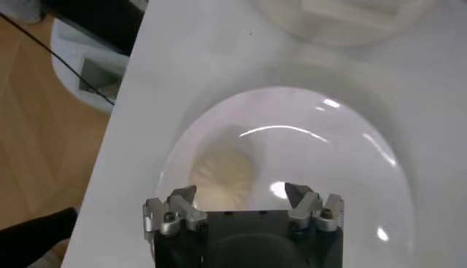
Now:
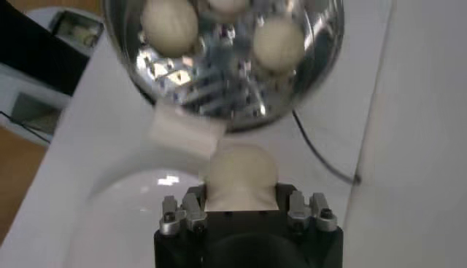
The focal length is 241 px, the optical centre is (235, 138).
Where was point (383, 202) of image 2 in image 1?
out of view
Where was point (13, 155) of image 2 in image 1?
[84, 127]
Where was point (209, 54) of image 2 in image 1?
out of view
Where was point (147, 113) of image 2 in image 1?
[240, 24]
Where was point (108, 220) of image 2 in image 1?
[203, 161]
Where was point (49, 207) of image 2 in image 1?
[131, 149]
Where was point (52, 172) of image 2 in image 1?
[131, 106]
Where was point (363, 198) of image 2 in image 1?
out of view
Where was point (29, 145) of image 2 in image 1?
[97, 117]
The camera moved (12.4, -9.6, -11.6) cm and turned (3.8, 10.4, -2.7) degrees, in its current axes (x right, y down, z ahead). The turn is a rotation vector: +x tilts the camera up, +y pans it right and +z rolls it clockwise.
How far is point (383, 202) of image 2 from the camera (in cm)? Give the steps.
Match in image 1: out of view, so can't triangulate
Depth by eye ~ 43.7 cm
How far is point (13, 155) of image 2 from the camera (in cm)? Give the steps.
Match in image 1: (84, 127)
Lens distortion: small
With the camera's turn undone = (84, 127) rotated by (-3.8, -10.4, 2.7) degrees = (15, 133)
Disparity in y = 133 - 155 = -22 px
Pixels from centre = 133 - 138 = -5 px
Depth = (focal length * move down - pixels from centre * move ahead) / disparity = (241 * (-9.6) - (-5) * (-11.6)) / (-22) = (-2313.6 - 58) / (-22) = -2371.6 / (-22) = 107.8 cm
